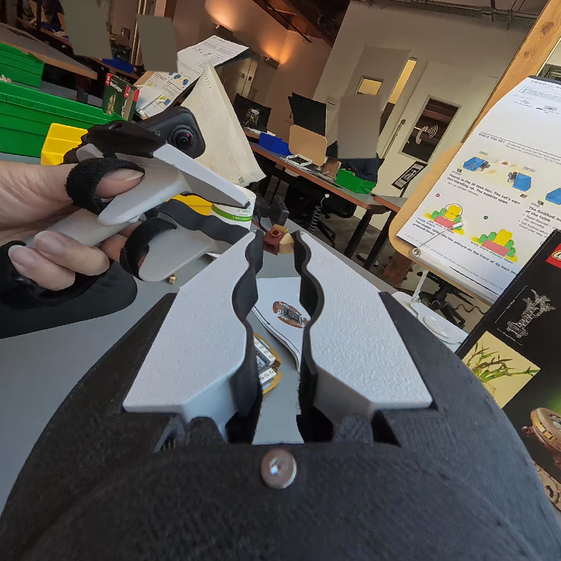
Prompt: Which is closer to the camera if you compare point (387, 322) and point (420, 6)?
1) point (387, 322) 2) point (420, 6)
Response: 1

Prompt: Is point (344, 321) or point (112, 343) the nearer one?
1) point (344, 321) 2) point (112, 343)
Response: 1

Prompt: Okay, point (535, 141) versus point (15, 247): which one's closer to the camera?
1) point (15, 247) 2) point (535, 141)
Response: 1

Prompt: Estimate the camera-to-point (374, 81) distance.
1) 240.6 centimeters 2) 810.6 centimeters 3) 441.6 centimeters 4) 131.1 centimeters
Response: 3

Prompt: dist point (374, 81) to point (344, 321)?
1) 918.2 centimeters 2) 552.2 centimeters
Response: 2

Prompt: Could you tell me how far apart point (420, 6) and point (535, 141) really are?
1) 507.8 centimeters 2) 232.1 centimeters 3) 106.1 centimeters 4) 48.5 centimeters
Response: 1

